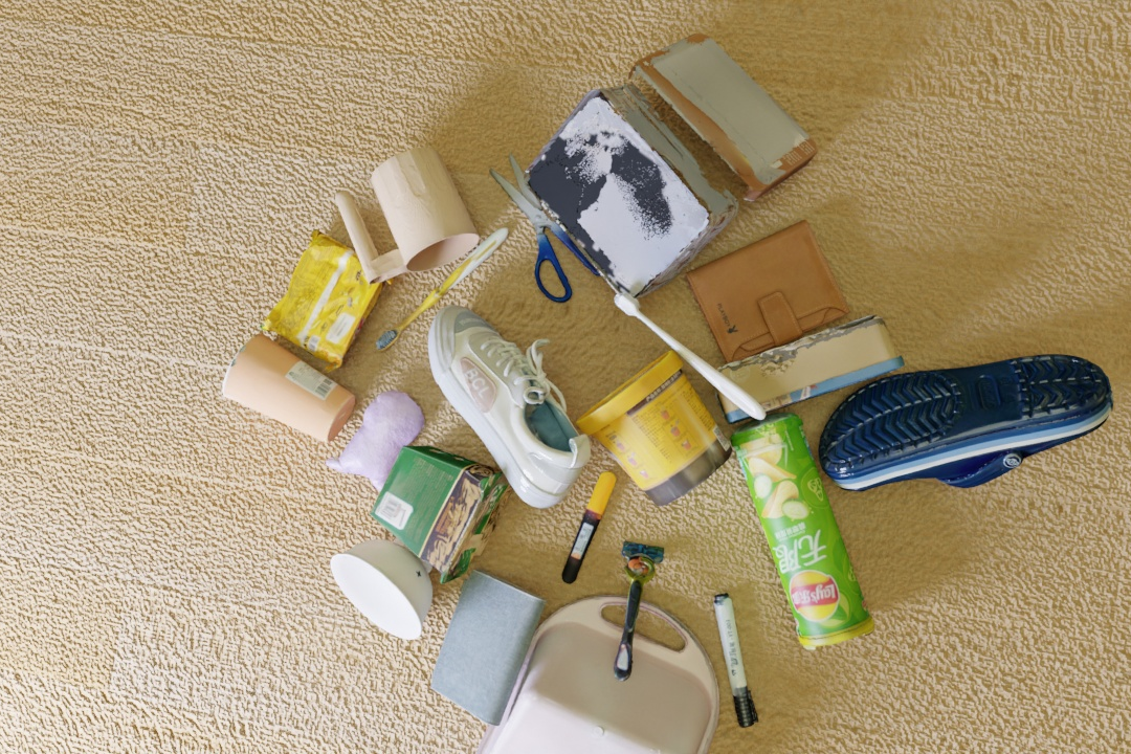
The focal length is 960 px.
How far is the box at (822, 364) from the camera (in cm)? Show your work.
Opposite edges: (719, 399), (892, 340)
Real size ≈ 17.6 cm
Size in pixels = √((892 - 719)² + (399 - 340)²) = 183 px
Depth = focal length × real size / size in pixels = 960 × 17.6 / 183 = 92.3 cm
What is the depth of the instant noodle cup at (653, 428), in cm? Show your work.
Opposite edges: (621, 384), (698, 485)
Real size ≈ 12.3 cm
Size in pixels = √((698 - 621)² + (485 - 384)²) = 127 px
Depth = focal length × real size / size in pixels = 960 × 12.3 / 127 = 93.0 cm
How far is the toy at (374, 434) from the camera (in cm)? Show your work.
Opposite edges: (406, 393), (351, 474)
Real size ≈ 10.3 cm
Size in pixels = √((406 - 351)² + (474 - 393)²) = 98 px
Depth = focal length × real size / size in pixels = 960 × 10.3 / 98 = 100.9 cm
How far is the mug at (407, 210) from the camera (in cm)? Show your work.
Opposite edges: (351, 240), (458, 191)
Real size ≈ 12.3 cm
Size in pixels = √((458 - 351)² + (240 - 191)²) = 118 px
Depth = focal length × real size / size in pixels = 960 × 12.3 / 118 = 100.1 cm
